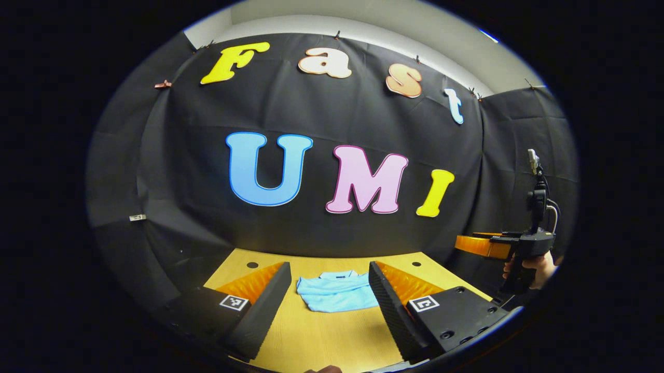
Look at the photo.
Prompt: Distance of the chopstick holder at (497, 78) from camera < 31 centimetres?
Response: I can't spot any chopstick holder.

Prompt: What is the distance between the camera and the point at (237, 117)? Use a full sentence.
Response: From the lens, the point at (237, 117) is about 52.5 centimetres away.

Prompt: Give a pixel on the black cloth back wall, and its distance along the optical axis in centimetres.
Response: (322, 125), 61.1 centimetres

